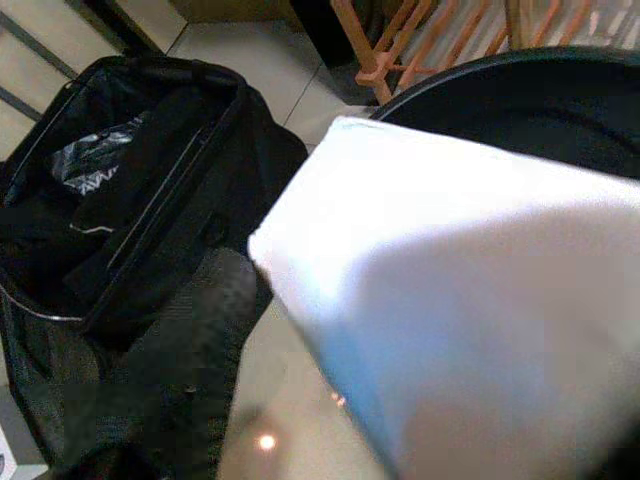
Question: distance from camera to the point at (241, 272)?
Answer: I'd estimate 95 mm.

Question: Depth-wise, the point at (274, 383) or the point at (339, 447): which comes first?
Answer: The point at (339, 447), by the look of it.

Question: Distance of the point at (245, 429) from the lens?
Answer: Close to 511 mm.

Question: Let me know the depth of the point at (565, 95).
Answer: It's about 249 mm away.

